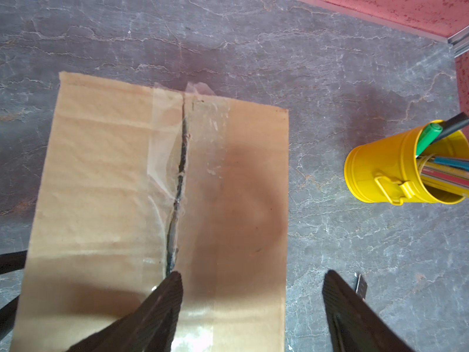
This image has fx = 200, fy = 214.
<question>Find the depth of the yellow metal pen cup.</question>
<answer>About 0.259 m.</answer>
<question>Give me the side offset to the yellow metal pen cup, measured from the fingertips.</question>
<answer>0.175 m right.</answer>
